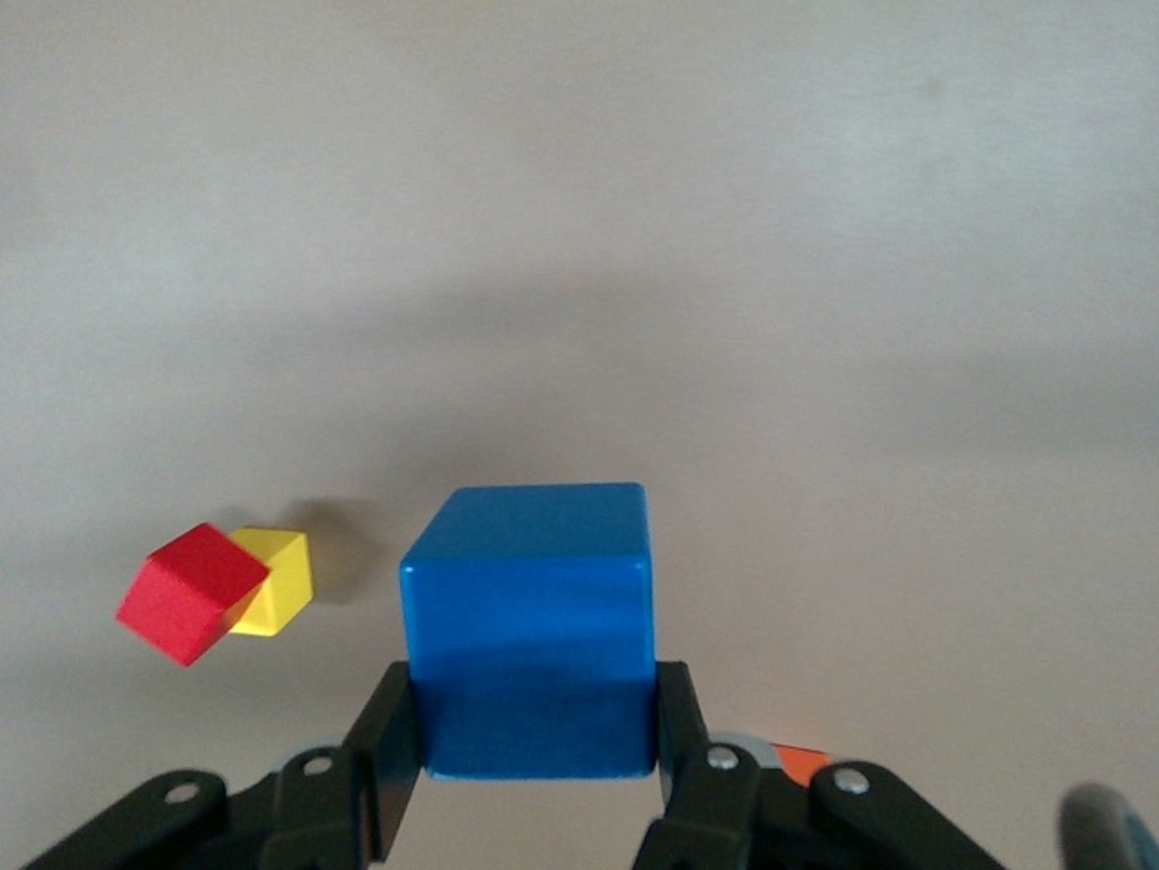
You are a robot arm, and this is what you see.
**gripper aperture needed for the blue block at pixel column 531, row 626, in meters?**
0.052 metres.

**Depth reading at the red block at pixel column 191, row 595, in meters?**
0.374 metres.

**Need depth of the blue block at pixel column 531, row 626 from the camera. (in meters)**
0.146 metres.

